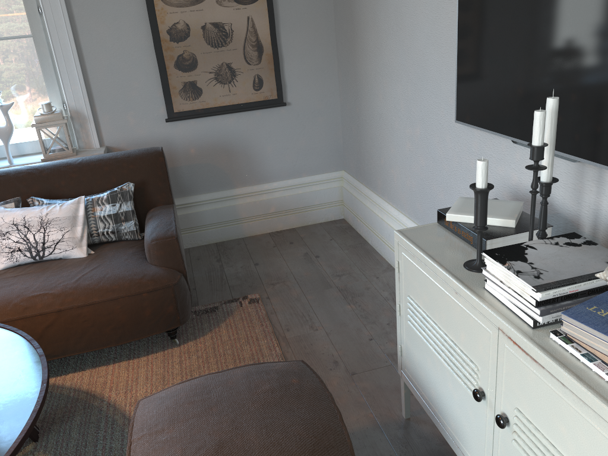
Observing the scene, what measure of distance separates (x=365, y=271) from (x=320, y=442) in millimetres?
1802

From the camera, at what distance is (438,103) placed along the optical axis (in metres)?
2.33

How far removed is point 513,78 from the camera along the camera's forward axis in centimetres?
174

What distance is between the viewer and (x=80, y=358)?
8.27ft

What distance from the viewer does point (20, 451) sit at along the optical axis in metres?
1.98

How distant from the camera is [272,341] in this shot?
2494 millimetres

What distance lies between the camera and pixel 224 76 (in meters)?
3.34

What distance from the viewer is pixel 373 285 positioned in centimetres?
292

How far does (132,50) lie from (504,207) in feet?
8.16

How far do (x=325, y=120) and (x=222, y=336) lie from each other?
1.75 metres

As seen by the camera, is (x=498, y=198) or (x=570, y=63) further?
(x=498, y=198)

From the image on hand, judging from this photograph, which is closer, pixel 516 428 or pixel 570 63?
pixel 516 428

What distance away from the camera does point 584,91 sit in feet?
4.78

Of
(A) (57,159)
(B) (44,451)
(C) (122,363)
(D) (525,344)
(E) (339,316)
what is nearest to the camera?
(D) (525,344)

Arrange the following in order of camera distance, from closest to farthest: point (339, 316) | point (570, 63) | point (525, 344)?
point (525, 344) < point (570, 63) < point (339, 316)

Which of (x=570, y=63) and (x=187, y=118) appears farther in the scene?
(x=187, y=118)

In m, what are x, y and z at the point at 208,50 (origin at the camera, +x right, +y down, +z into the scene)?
(-0.59, -1.08, 3.26)

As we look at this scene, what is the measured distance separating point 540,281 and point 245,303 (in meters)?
1.93

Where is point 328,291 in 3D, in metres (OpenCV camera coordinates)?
(0.14, 0.37, 2.91)

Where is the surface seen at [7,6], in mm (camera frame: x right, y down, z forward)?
(-1677, -1235, 2977)

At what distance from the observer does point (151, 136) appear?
11.1 feet

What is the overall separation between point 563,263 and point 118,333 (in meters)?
1.85

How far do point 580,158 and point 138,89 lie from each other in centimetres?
261
